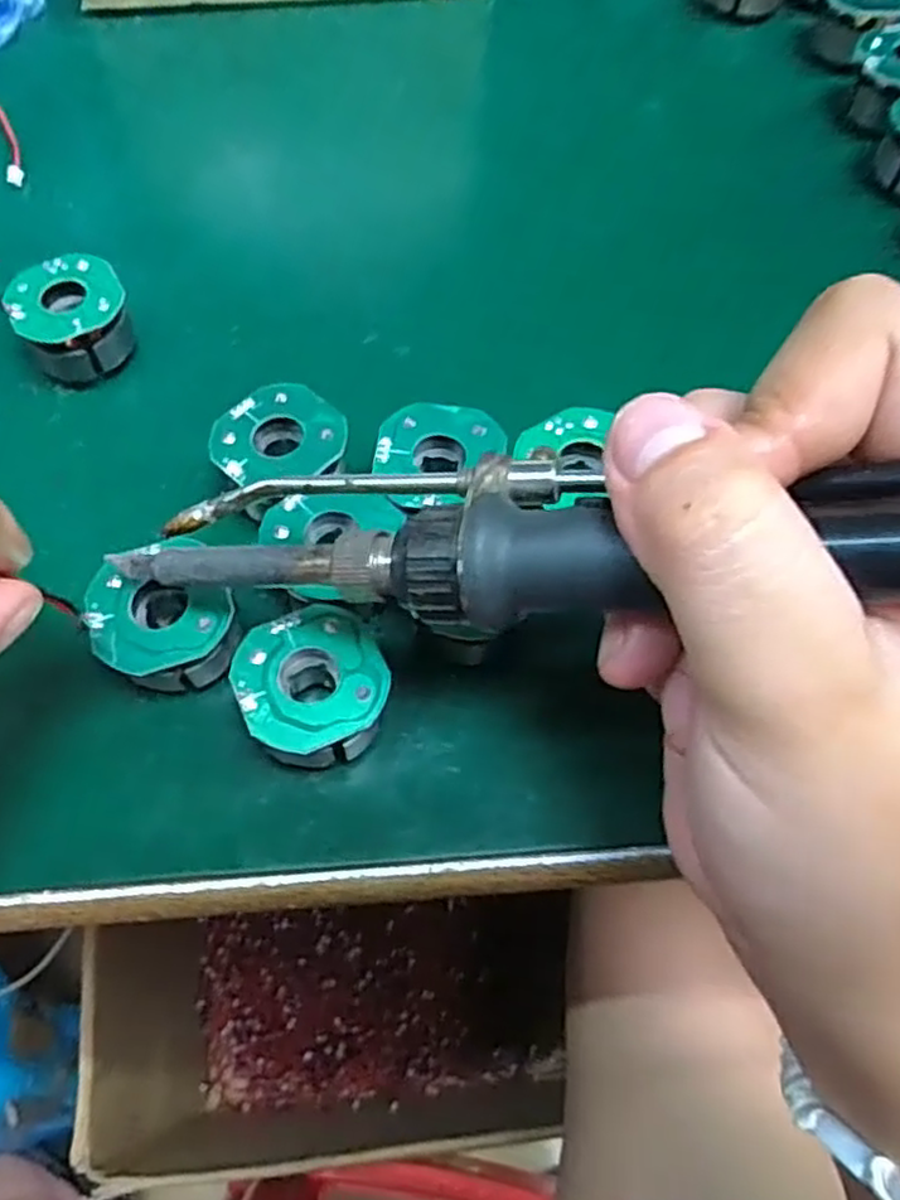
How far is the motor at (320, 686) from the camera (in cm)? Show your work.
Opposite edges: (228, 677), (392, 676)
Physical span: about 3.5 cm
Apparent span = sqrt((392 - 228)^2 + (677 - 676)^2) = 164 px
Focal length: about 830 px
Depth = focal length * physical span / apparent span = 830 * 3.5 / 164 = 17.7 cm
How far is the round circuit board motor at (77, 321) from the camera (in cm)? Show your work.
Opposite edges: (47, 259), (97, 383)
Physical span: about 3.8 cm
Apparent span = sqrt((97 - 47)^2 + (383 - 259)^2) = 134 px
Depth = focal length * physical span / apparent span = 830 * 3.8 / 134 = 23.5 cm
